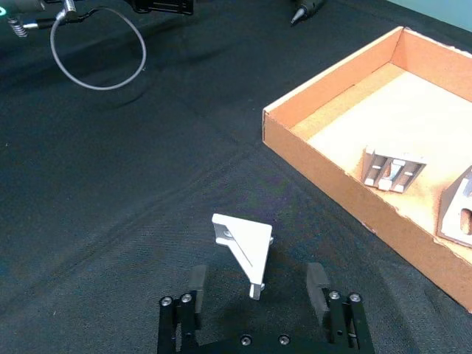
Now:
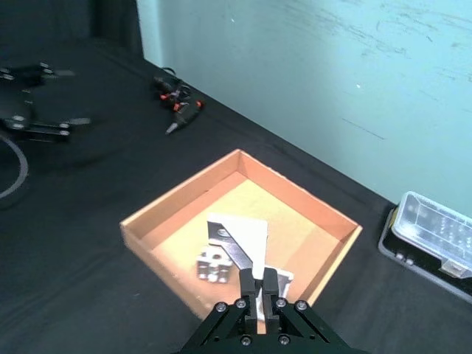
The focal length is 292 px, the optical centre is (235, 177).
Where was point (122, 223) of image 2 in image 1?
[266, 109]
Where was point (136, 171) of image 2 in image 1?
[260, 65]
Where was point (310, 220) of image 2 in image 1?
out of view
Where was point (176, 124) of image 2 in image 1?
[303, 10]
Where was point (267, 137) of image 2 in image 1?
[425, 22]
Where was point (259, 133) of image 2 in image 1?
[412, 17]
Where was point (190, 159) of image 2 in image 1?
[325, 51]
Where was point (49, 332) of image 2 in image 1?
[191, 229]
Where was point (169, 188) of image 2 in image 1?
[304, 83]
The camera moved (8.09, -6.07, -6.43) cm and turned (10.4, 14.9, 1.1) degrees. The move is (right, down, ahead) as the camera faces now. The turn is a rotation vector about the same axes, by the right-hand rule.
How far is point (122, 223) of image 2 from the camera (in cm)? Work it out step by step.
Same point in image 1: (266, 109)
Lens distortion: small
Corrected for the turn = (266, 109) rotated by (-10.4, -14.9, -1.1) degrees = (189, 163)
Parallax in x = 189 − 122 = 67 px
Pixels from centre = 189 − 235 = -46 px
Depth = (focal length × move right − pixels from centre × move ahead) / parallax = (292 × 8.09 − (-46) × (-6.43)) / 67 = (2362.28 − 295.78) / 67 = 2066.5 / 67 = 30.8 cm
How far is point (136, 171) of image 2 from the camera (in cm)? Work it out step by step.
Same point in image 1: (260, 65)
Lens distortion: small
Corrected for the turn = (260, 65) rotated by (-10.4, -14.9, -1.1) degrees = (182, 122)
Parallax in y = 122 − 171 = -49 px
Pixels from centre = 122 − 177 = -55 px
Depth = (focal length × move down − pixels from centre × move ahead) / parallax = (292 × (-6.07) − (-55) × (-6.43)) / (-49) = (-1772.44 − 353.65) / (-49) = -2126.09 / (-49) = 43.4 cm
